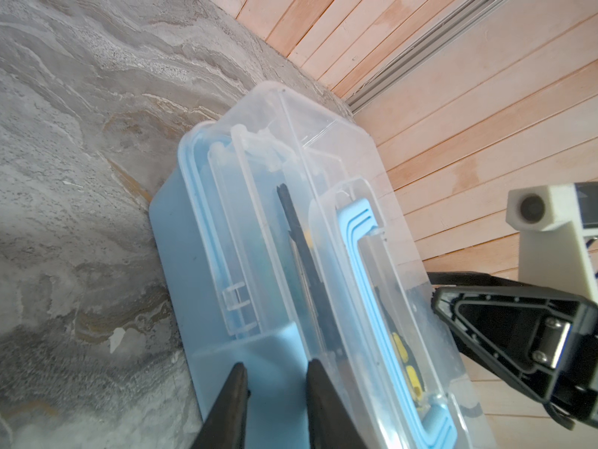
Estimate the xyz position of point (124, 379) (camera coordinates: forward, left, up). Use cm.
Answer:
(13.3, 10.0, -8.3)

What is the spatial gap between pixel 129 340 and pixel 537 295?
0.25 meters

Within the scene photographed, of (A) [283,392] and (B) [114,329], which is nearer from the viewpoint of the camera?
(A) [283,392]

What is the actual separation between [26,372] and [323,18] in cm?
60.5

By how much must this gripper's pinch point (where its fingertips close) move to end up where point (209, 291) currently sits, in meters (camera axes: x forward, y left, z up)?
(0.035, 0.038, 0.021)

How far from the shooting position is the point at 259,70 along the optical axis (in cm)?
38.3

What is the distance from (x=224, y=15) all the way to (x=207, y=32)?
0.234 feet

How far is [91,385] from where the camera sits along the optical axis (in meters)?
0.12

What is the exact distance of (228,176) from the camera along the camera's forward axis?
0.377 feet

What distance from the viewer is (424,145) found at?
67.7 cm

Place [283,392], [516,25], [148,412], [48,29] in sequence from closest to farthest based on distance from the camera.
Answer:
1. [283,392]
2. [148,412]
3. [48,29]
4. [516,25]

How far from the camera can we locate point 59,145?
0.15m

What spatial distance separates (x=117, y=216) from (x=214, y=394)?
0.12 m

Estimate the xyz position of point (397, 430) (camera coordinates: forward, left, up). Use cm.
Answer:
(10.2, -3.9, -7.6)

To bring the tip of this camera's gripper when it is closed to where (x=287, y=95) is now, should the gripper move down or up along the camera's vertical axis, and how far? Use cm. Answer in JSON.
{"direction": "up", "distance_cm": 11.1}

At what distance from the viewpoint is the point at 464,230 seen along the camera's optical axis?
63.7 centimetres

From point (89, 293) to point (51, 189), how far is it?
6.2cm

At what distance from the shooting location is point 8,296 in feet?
0.36

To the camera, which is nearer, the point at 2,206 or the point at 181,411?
the point at 2,206

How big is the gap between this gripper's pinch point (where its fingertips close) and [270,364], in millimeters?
8

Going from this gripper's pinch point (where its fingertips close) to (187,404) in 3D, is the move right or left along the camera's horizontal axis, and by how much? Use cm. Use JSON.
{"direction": "left", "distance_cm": 6.3}

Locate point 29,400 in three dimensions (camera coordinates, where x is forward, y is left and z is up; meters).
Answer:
(0.103, 0.125, -0.076)

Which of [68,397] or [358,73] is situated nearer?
[68,397]

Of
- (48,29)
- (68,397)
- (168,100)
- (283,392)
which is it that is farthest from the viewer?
(168,100)

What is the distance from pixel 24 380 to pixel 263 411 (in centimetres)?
11.6

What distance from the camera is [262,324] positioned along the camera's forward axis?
0.353 feet

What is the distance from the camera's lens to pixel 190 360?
0.15 m
